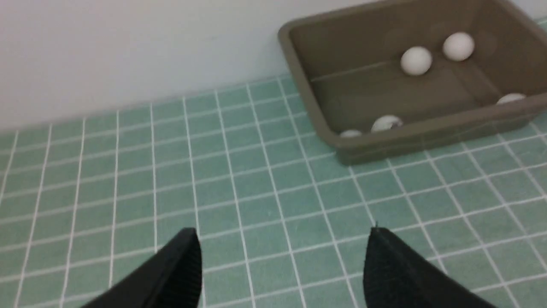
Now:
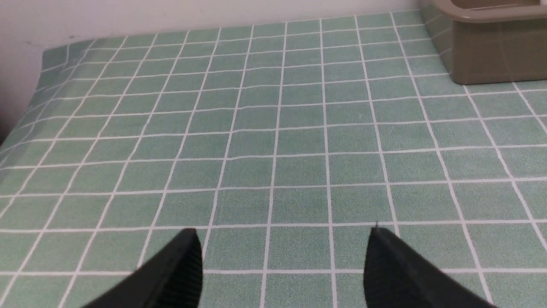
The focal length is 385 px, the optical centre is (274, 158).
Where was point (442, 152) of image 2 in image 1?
[338, 245]
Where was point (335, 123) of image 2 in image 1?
[249, 224]
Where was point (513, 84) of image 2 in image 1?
[387, 160]
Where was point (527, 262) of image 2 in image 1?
out of view
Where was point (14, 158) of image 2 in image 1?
out of view
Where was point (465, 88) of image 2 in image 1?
[350, 169]
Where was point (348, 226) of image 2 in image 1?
out of view
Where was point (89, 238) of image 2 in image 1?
out of view
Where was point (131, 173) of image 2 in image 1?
out of view
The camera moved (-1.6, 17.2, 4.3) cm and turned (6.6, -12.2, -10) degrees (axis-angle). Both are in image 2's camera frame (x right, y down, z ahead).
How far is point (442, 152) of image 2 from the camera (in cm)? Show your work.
Same point in image 1: (338, 245)
Lens distortion: small
With the camera's turn undone = (338, 245) rotated by (-6.6, 12.2, 10) degrees = (408, 318)
Shift in y = 318 − 152 = 166 px
Pixels from centre = 318 − 158 = 160 px
Depth = (focal length × move down − pixels from centre × move ahead) ÷ shift = (385 × 17.2 − 160 × 4.3) ÷ 166 = (6622 − 688) ÷ 166 = 5934 ÷ 166 = 35.7 cm
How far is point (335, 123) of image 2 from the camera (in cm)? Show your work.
Same point in image 1: (249, 224)
Lens distortion: small
With the camera's turn undone = (249, 224) rotated by (-6.6, 12.2, 10) degrees = (316, 273)
Shift in y = 273 − 123 = 150 px
Pixels from centre = 273 − 158 = 115 px
Depth = (focal length × move down − pixels from centre × move ahead) ÷ shift = (385 × 17.2 − 115 × 4.3) ÷ 150 = (6622 − 494.5) ÷ 150 = 6127.5 ÷ 150 = 40.9 cm
